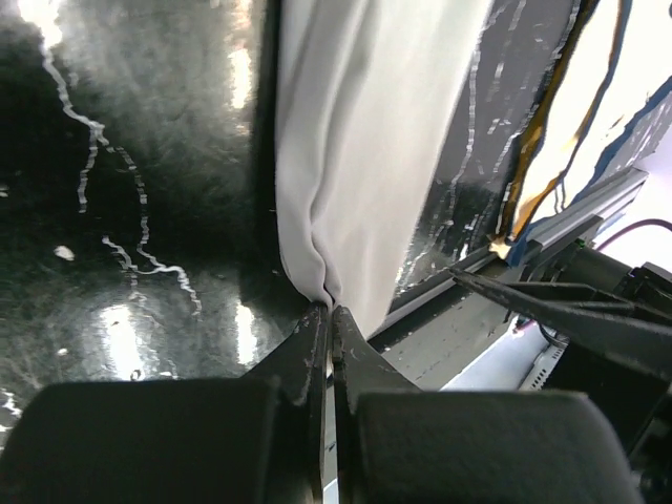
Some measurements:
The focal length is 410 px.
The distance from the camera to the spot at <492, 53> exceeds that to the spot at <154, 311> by 5.2 centimeters.
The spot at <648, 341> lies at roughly 14.2 centimeters from the camera.
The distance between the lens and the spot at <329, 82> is 11.5 centimeters.
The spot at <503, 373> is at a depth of 59.2 centimeters.
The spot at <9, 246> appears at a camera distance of 8.6 centimeters.
